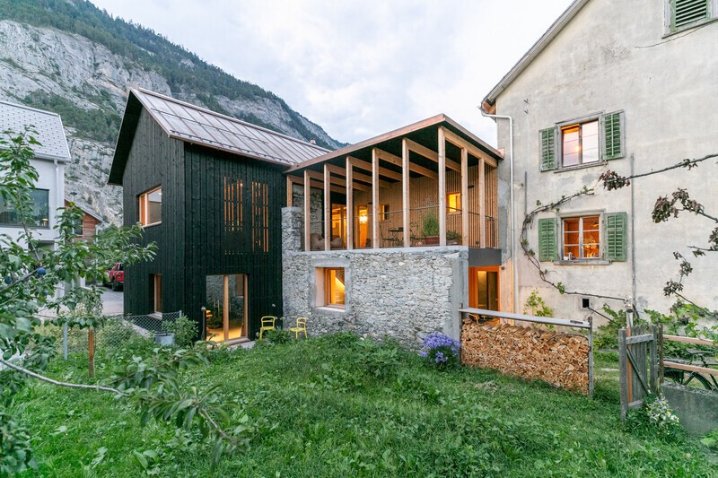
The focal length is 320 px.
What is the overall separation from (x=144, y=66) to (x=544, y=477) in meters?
65.9

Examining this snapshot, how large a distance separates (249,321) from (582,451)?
8.78m

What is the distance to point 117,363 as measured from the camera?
6.57 m

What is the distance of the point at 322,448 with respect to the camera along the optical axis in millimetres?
3553

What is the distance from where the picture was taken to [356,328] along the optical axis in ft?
30.2

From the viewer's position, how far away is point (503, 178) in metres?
10.2

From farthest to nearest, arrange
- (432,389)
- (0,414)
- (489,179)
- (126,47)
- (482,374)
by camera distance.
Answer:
(126,47) → (489,179) → (482,374) → (432,389) → (0,414)

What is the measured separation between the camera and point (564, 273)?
897cm

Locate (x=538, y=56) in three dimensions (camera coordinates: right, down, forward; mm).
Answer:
(5314, -5407, 9523)

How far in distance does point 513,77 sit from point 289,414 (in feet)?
35.3

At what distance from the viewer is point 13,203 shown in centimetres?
245

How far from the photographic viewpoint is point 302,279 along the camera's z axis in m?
10.6

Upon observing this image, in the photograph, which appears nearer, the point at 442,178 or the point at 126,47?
the point at 442,178

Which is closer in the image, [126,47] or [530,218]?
[530,218]

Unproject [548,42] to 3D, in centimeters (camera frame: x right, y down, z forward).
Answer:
(551, -571, 937)

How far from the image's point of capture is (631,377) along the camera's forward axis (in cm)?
441

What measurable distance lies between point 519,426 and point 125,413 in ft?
17.4

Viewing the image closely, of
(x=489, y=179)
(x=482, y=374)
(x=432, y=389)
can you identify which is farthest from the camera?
(x=489, y=179)

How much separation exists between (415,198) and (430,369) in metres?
6.91

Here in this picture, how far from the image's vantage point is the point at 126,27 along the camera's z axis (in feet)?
204

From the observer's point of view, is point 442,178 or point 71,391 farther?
point 442,178

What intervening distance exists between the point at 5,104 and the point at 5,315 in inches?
810

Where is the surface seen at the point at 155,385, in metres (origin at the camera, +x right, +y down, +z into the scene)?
(-0.93, 0.67, 1.48)
